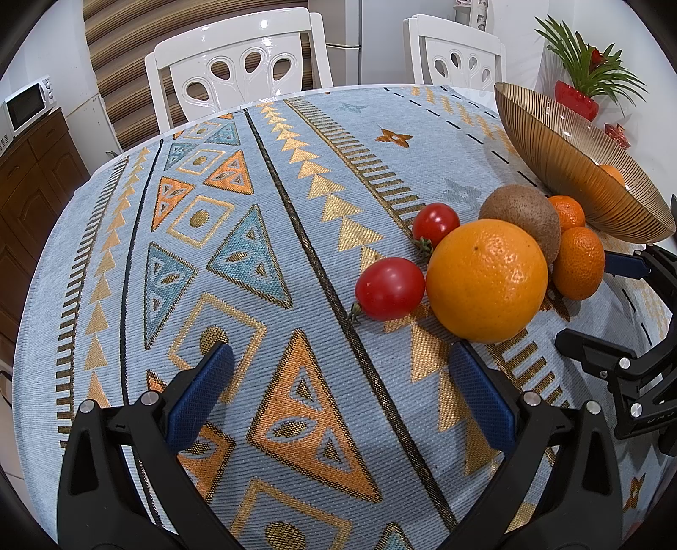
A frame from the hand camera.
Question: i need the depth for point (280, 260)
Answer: 14.7 centimeters

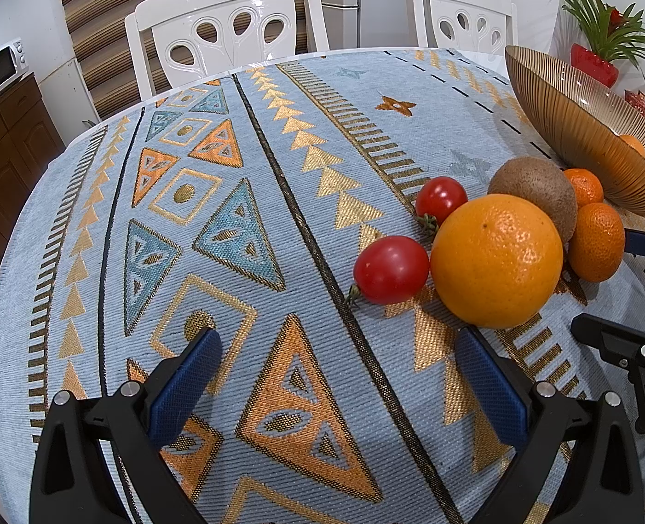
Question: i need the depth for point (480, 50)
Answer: 46.8 centimeters

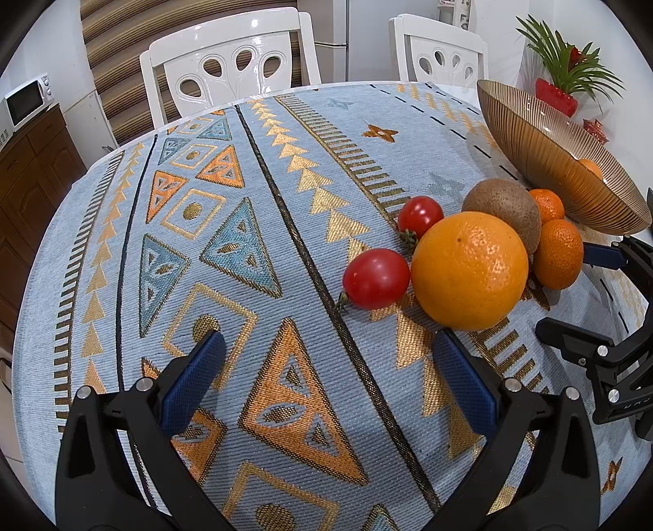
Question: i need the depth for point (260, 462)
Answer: 8.1 centimeters

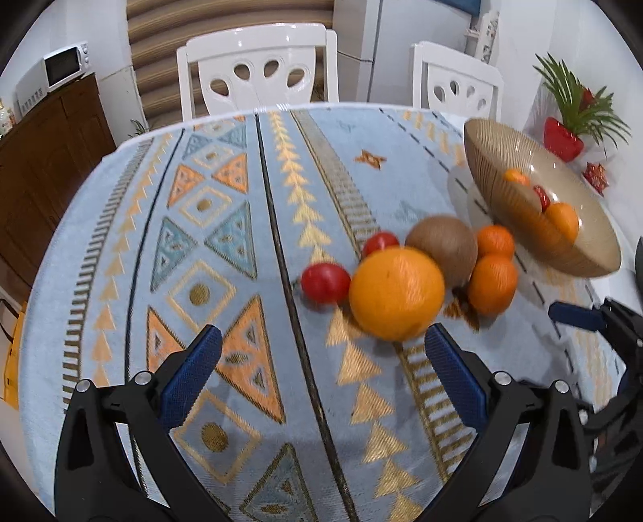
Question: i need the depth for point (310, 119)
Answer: 35.2 centimeters

